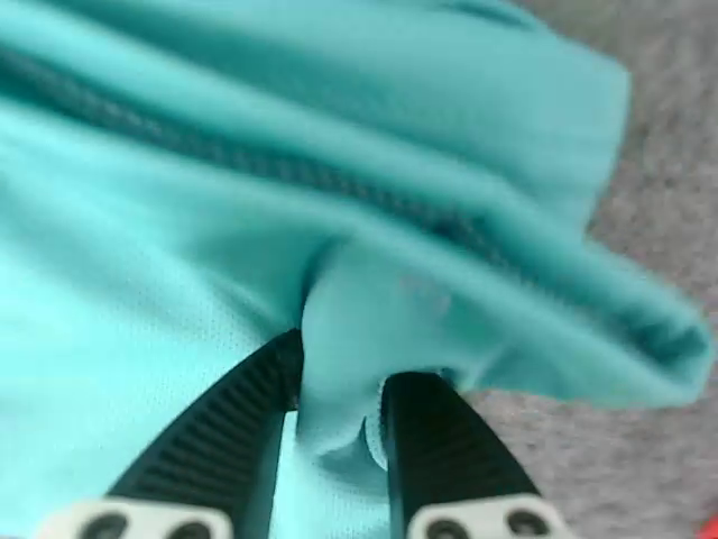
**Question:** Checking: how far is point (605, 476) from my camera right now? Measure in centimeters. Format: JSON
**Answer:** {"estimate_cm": 16.2}

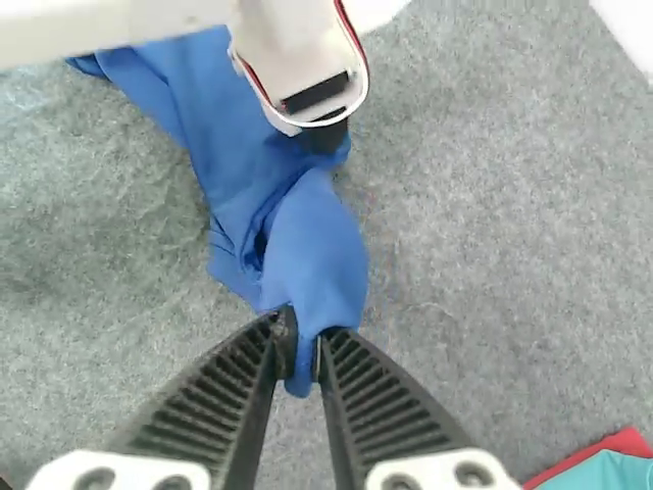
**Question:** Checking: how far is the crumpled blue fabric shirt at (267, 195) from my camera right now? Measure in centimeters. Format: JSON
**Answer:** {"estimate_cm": 27.9}

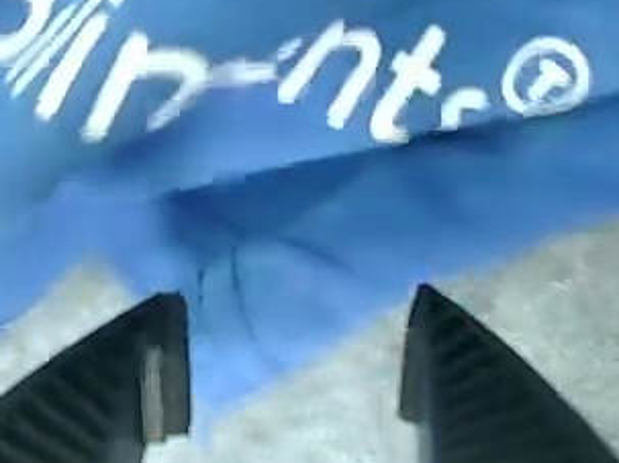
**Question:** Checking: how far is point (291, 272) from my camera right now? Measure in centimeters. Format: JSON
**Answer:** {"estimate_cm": 16.6}

